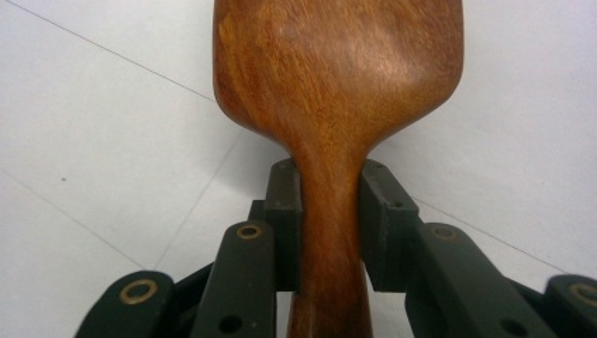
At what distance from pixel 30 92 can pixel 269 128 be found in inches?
7.63

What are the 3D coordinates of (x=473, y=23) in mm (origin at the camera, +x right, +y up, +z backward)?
(99, 82, -171)

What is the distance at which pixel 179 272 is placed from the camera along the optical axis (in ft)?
0.49

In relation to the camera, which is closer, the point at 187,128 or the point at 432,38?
the point at 432,38

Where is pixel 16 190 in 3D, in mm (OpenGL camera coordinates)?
(-158, -12, -170)

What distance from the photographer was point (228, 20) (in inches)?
3.25

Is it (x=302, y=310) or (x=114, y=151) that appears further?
(x=114, y=151)

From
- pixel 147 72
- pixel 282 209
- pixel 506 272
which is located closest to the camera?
pixel 282 209

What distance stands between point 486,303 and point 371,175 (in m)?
0.04

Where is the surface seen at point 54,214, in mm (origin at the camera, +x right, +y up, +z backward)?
(-132, -25, -164)

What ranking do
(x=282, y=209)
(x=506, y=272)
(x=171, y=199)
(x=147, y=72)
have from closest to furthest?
(x=282, y=209) → (x=506, y=272) → (x=171, y=199) → (x=147, y=72)

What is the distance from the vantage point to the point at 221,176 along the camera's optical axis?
16.0 cm

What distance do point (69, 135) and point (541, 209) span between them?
25.1 centimetres

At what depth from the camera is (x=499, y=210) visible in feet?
0.46

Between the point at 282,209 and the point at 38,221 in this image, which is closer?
the point at 282,209

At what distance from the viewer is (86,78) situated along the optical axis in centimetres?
18.8

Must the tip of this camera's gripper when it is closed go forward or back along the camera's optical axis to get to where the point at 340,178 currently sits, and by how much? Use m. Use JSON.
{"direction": "back", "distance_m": 0.028}

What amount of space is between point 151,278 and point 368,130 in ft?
0.20

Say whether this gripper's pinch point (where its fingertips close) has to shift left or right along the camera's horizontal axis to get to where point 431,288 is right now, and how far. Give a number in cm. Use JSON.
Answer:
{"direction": "right", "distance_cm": 1.7}

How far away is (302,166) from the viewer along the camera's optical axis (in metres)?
0.09

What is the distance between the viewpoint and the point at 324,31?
0.08 metres

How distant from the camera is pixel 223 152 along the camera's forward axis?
0.538 ft

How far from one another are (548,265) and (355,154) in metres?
0.12

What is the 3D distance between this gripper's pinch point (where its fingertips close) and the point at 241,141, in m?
0.07

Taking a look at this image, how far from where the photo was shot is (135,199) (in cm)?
16.2

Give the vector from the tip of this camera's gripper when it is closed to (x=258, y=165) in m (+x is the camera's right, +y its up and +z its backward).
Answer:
(-0.029, 0.008, -0.048)
